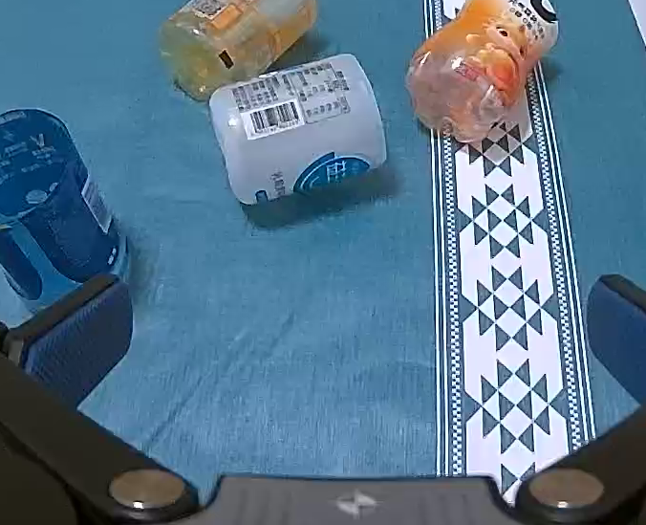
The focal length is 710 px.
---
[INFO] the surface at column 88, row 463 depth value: 67 millimeters
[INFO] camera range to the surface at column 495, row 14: 344 millimeters
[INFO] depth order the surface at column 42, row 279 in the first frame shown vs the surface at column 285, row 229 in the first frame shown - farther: the surface at column 285, row 229 in the first frame shown
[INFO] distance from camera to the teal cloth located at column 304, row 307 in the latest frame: 332 millimeters
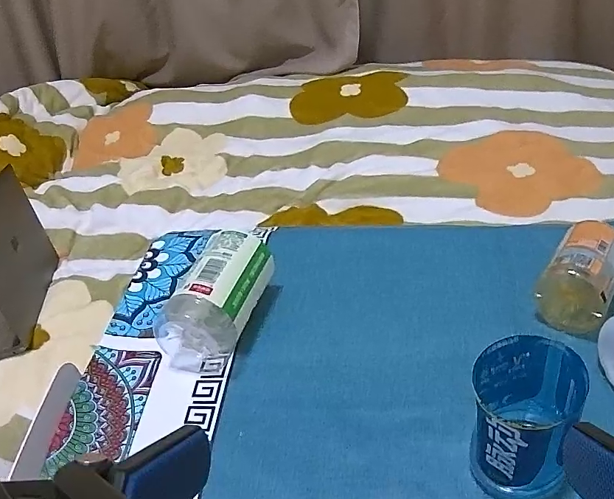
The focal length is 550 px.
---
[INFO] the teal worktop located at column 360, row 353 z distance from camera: 415 millimeters
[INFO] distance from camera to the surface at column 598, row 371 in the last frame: 357 millimeters
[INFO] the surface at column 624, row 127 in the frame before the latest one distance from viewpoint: 367 millimeters
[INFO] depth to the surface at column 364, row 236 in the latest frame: 530 millimeters
